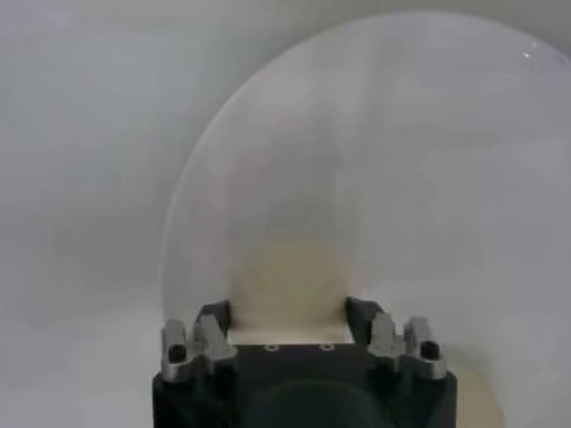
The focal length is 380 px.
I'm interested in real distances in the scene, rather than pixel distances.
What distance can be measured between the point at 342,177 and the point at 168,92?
121 mm

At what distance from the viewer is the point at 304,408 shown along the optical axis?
0.13 metres

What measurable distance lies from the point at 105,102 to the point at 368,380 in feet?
0.70

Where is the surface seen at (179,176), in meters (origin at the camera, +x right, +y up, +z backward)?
(-0.067, 0.024, -0.239)

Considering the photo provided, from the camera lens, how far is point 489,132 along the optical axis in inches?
9.72

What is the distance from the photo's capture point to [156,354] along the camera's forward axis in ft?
0.79

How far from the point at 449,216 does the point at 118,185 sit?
21.3cm

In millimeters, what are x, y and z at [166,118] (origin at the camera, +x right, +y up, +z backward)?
(-74, 60, -237)

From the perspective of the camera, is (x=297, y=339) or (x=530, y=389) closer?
(x=297, y=339)

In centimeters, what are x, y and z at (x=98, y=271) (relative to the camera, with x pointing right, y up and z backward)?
(-11.8, -3.6, -23.7)

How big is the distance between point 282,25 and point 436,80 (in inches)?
3.99

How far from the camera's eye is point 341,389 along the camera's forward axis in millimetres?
136

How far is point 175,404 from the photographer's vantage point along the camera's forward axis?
0.13 meters

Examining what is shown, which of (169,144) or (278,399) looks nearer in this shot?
(278,399)

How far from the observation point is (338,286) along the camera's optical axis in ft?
0.75

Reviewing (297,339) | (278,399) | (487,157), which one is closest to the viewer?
(278,399)

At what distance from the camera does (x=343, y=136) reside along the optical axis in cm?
23.9

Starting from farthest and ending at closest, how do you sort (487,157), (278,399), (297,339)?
(487,157) > (297,339) > (278,399)

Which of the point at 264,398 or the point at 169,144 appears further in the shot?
the point at 169,144

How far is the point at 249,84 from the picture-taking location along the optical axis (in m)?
0.22

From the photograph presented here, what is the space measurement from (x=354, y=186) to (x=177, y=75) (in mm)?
130

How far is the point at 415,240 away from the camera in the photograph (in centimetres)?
25.1
